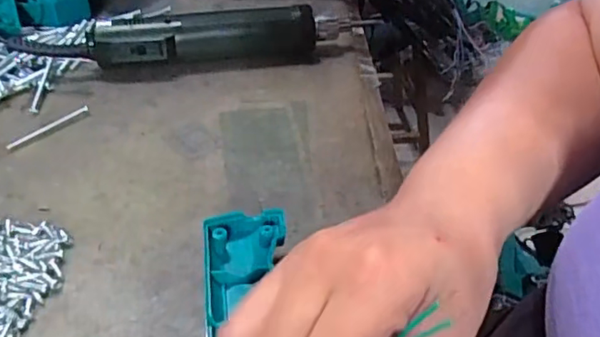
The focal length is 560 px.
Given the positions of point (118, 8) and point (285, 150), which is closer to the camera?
point (285, 150)

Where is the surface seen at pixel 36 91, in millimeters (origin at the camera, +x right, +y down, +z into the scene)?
(-202, -60, 440)

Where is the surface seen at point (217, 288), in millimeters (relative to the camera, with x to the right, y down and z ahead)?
(-40, 58, 283)

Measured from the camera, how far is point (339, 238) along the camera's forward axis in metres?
0.212

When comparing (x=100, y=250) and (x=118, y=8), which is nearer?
(x=100, y=250)

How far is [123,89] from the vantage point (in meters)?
0.451

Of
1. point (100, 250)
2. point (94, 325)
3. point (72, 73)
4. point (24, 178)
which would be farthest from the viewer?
point (72, 73)

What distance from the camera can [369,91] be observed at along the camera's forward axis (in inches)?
17.90

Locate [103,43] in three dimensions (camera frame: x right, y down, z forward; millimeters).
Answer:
(-156, -100, 452)

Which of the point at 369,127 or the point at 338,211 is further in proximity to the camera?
the point at 369,127

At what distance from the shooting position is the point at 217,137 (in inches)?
15.89

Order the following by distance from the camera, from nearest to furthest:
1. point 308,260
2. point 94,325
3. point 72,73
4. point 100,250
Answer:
point 308,260, point 94,325, point 100,250, point 72,73

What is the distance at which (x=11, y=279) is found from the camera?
0.299 metres

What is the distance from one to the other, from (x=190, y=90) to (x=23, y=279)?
20.1cm

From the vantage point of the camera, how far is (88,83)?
1.505 feet

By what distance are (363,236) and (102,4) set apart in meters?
0.456

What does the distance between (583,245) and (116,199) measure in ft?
0.864

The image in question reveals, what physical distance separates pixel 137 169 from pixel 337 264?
0.218m

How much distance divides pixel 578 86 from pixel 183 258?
9.43 inches

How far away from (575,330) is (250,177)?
0.213m

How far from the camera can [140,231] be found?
33.7cm

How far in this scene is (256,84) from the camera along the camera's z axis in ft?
1.503

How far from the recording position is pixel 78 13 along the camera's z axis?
20.24 inches
